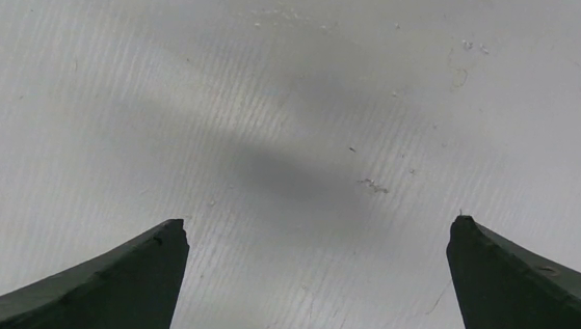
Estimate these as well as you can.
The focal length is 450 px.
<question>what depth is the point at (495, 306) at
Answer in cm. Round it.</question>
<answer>The point at (495, 306) sits about 11 centimetres away.</answer>
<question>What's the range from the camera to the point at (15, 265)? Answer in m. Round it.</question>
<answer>Looks like 0.26 metres.</answer>
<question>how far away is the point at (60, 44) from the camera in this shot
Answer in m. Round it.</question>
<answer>Depth: 0.25 metres.</answer>
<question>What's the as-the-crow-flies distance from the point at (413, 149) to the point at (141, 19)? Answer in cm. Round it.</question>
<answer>Somewhere around 16 centimetres.</answer>
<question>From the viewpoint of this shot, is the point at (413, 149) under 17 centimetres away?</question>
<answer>No.</answer>
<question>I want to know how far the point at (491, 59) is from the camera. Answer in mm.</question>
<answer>Its depth is about 243 millimetres.</answer>
